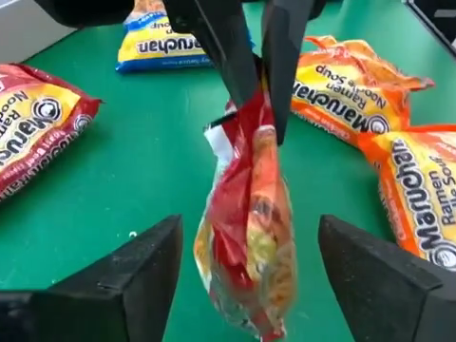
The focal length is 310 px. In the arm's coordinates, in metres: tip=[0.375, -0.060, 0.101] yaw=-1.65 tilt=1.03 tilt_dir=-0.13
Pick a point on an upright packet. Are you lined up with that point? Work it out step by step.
Upright packet: pixel (250, 224)
Going straight down, the gripper lands at: (252, 227)
Offset right in the picture: about -0.004 m
Offset up in the picture: about -0.006 m
Picture right, in the arm's axes = (cos(yaw), sin(yaw)) = (cos(-1.65), sin(-1.65)) = (-0.079, -0.997)
Picture up, in the arm's axes = (-sin(yaw), cos(yaw)) = (0.997, -0.079)
Move = offset right * picture right + offset up * picture up = -0.004 * (-0.079, -0.997) + (-0.006) * (0.997, -0.079) = (-0.006, 0.004) m
New position = tip + move = (0.375, -0.060) + (-0.006, 0.004) = (0.369, -0.056) m
Distance to move = sqrt((-0.006)^2 + 0.004^2) = 0.007 m
Lined up (within 0.02 m)? 0.007 < 0.02, so yes
